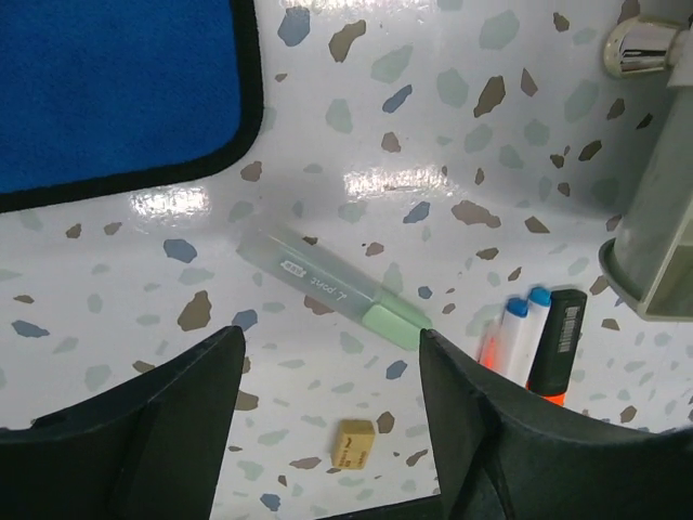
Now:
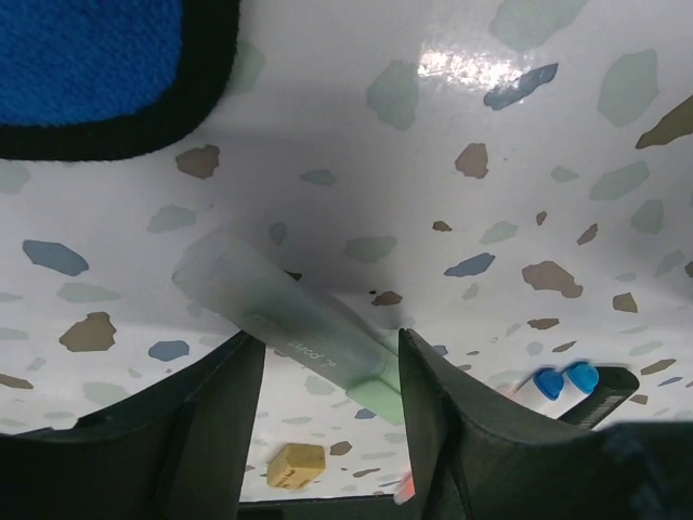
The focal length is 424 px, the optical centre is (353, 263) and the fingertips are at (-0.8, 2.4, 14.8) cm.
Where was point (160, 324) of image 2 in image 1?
[238, 296]
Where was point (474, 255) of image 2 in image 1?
[416, 204]
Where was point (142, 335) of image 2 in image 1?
[227, 308]
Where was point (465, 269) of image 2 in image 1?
[415, 216]
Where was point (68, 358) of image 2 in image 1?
[182, 337]
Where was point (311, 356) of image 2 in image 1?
[328, 291]
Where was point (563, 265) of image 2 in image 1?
[476, 202]
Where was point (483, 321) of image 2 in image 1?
[445, 258]
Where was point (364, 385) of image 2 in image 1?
[370, 309]
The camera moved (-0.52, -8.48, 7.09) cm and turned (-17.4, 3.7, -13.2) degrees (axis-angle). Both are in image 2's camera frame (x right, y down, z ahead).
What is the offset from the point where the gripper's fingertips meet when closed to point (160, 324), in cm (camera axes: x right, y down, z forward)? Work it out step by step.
Match in image 1: (238, 296)
Lens distortion: small
Without the rotation = (238, 296) rotated by (17.4, -3.7, 13.2) degrees = (214, 134)
Shift in y = 134 − 324 = -190 px
Pixels from centre = 134 − 263 = -129 px
Depth = (focal length × move down − pixels from centre × move ahead) ÷ shift = (424 × (-8.48) − (-129) × 7.09) ÷ (-190) = (-3595.52 − (-914.61)) ÷ (-190) = -2680.91 ÷ (-190) = 14.1 cm
Right of the camera = (x − centre x) × depth ÷ focal length = (160 − 353) × 14.1 ÷ 424 = -6.4 cm
Down from the camera = (y − centre y) × depth ÷ focal length = (324 − 263) × 14.1 ÷ 424 = 2.0 cm
Offset = (right, down, depth) − fingertips = (-6.4, 2.0, 14.1) − (-0.8, 2.4, 14.8) = (-5.6, -0.4, -0.7) cm
If I closed now, would that point be between the fingertips? no
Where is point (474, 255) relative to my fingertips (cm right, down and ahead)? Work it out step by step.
Match in image 1: (416, 204)
Lens distortion: small
Without the rotation = (416, 204) rotated by (17.4, -3.7, 13.2) degrees = (421, 80)
Shift in y = 80 − 255 = -175 px
Pixels from centre = 80 − 263 = -183 px
Depth = (focal length × move down − pixels from centre × move ahead) ÷ shift = (424 × (-8.48) − (-183) × 7.09) ÷ (-175) = (-3595.52 − (-1297.47)) ÷ (-175) = -2298.05 ÷ (-175) = 13.1 cm
Right of the camera = (x − centre x) × depth ÷ focal length = (474 − 353) × 13.1 ÷ 424 = 3.7 cm
Down from the camera = (y − centre y) × depth ÷ focal length = (255 − 263) × 13.1 ÷ 424 = -0.2 cm
Offset = (right, down, depth) − fingertips = (3.7, -0.2, 13.1) − (-0.8, 2.4, 14.8) = (4.5, -2.6, -1.7) cm
If I closed now, would that point be between the fingertips? no
